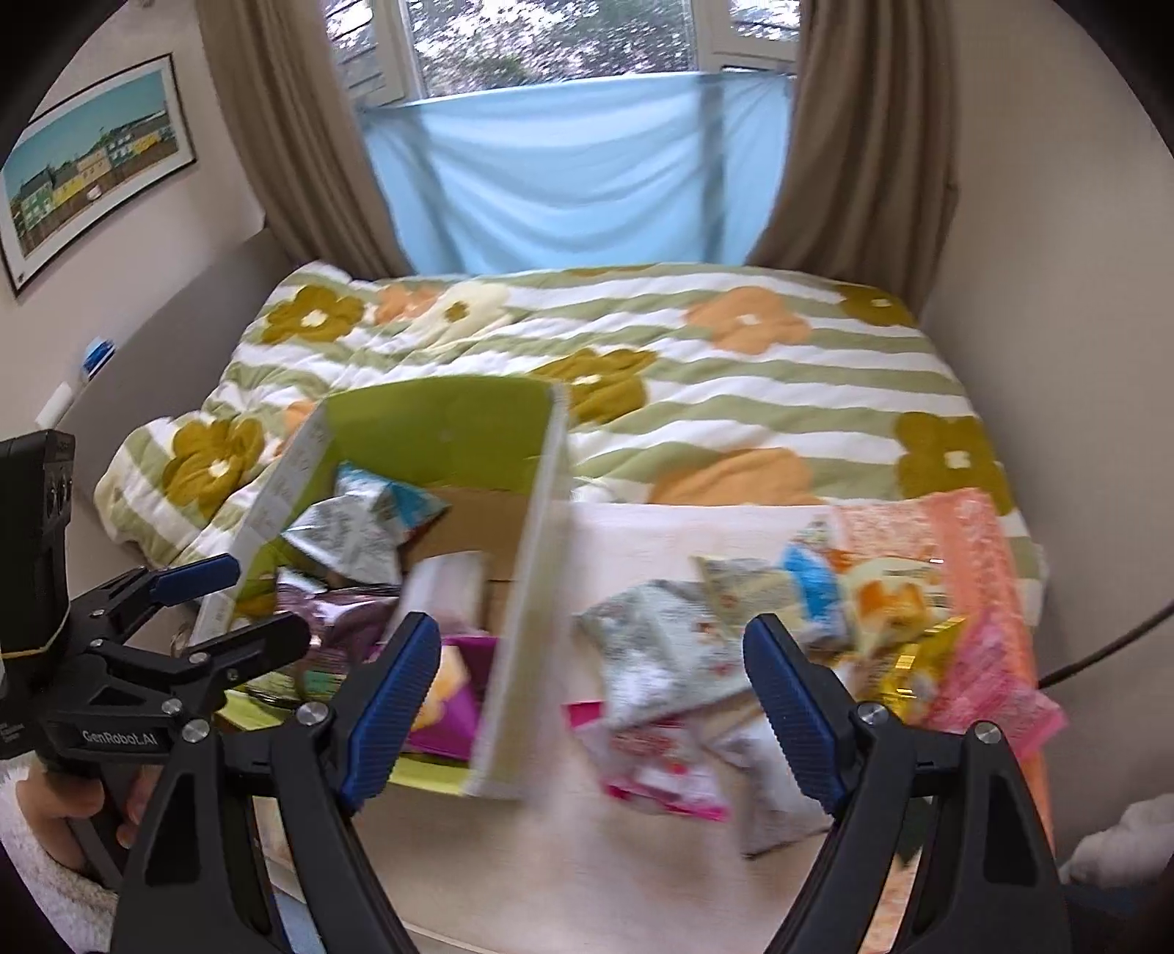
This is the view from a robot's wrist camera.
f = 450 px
For the light blue cloth at (621, 170) to reach the cake packet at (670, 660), which depth direction relative to the camera is needed: farther or closer? closer
Is the cake packet slimmer than 0.2 m? Return a boolean. true
Which is it in the photo: is the cake packet up or down from the light blue cloth at (621, 170)? down
